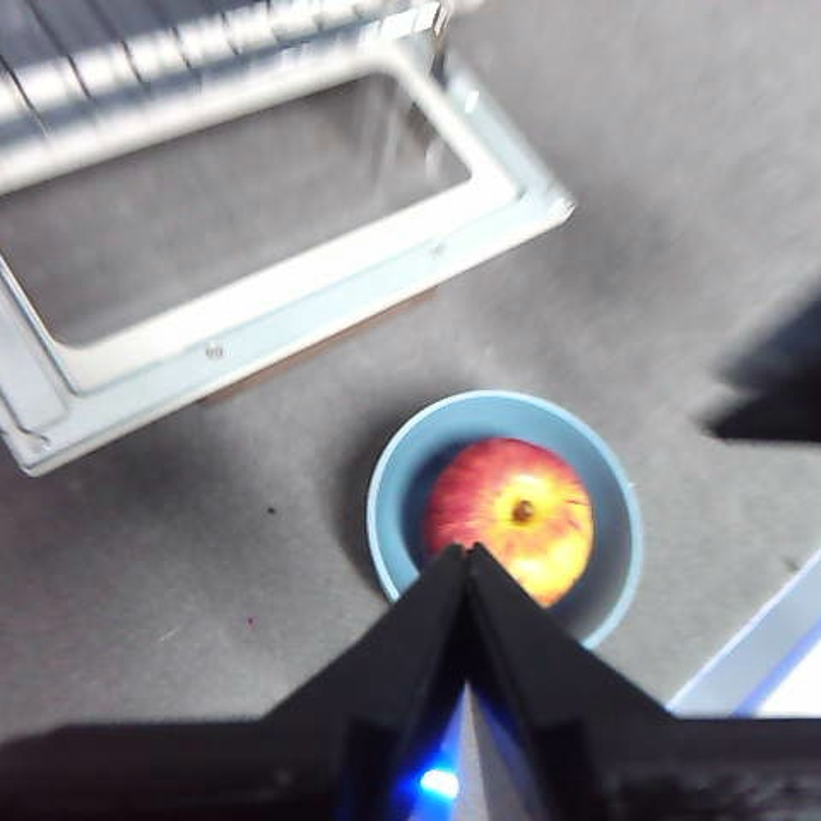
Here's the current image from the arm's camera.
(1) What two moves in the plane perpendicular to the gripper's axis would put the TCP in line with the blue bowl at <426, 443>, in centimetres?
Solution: left 1.9cm, down 6.9cm
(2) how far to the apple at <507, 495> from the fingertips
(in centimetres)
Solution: 19.8cm
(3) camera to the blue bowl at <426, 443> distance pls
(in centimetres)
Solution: 35.9cm
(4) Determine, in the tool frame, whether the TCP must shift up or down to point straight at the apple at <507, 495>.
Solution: down
